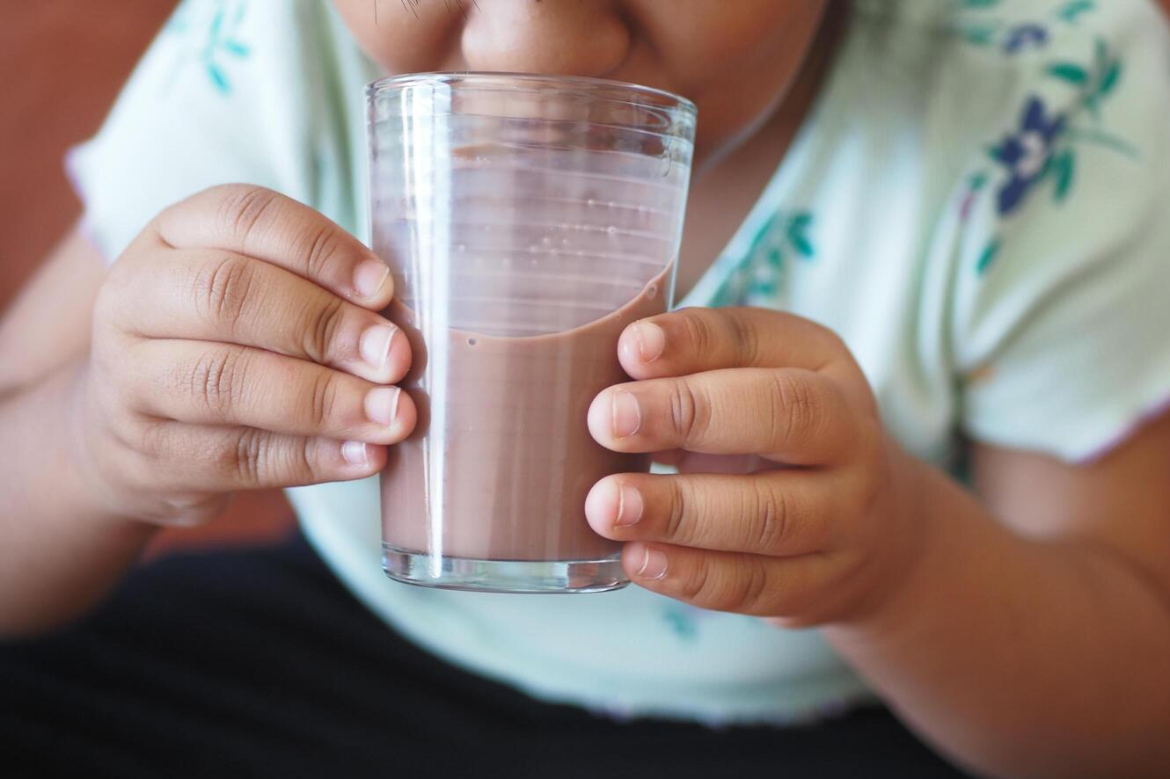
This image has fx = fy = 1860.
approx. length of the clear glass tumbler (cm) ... 12
